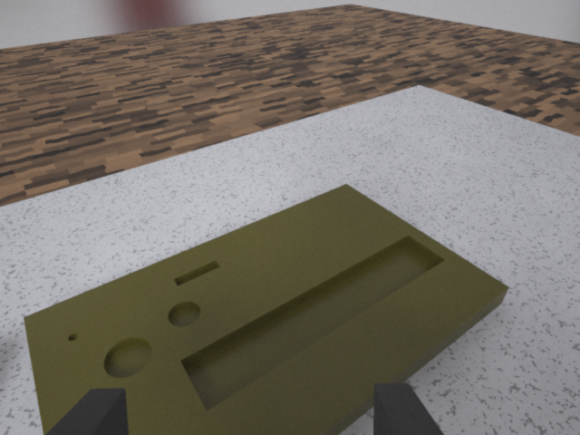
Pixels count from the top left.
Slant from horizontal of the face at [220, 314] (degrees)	0°
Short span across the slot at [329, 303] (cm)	3 centimeters
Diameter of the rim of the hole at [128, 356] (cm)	2 centimeters
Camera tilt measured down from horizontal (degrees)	37°
